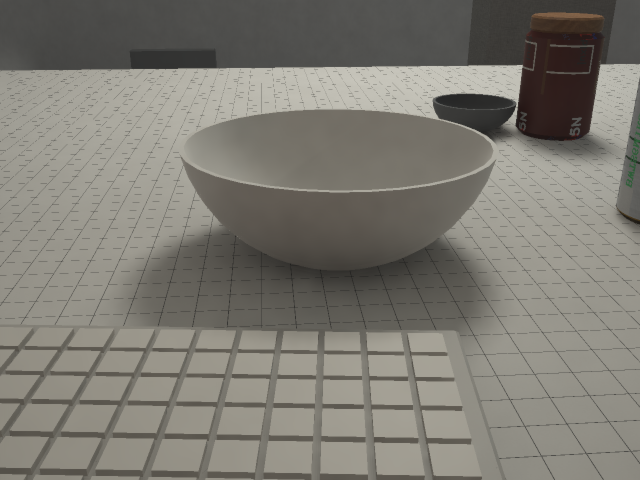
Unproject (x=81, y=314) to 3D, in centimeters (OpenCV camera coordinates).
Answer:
(-12.7, 4.0, 35.8)

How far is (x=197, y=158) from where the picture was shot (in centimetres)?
43.5

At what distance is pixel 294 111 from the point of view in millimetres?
504

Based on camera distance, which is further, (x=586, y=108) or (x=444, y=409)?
(x=586, y=108)

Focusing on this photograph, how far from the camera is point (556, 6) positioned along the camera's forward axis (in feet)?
10.546

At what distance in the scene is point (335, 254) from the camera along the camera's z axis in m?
0.366

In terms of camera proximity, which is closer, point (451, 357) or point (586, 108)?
point (451, 357)

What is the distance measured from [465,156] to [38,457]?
321mm

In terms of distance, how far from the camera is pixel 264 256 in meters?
0.427

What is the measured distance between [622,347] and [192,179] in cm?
24.4

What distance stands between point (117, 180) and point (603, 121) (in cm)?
54.9

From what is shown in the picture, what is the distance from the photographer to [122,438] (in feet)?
0.789

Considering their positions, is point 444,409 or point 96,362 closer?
point 444,409

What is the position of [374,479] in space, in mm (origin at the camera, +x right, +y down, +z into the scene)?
(18, 81, 226)

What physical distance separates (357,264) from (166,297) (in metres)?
0.109

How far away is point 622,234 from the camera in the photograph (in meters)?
0.462

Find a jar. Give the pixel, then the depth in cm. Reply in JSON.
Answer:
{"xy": [560, 75], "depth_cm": 66.5}

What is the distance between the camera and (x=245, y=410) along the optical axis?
0.838 ft
